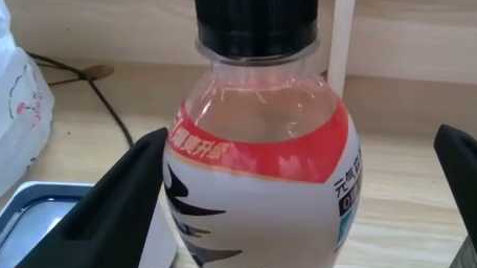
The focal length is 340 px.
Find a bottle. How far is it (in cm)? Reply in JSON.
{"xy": [264, 165], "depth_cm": 8.5}
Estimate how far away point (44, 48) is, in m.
0.524
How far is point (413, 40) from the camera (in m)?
0.416
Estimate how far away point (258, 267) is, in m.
0.101
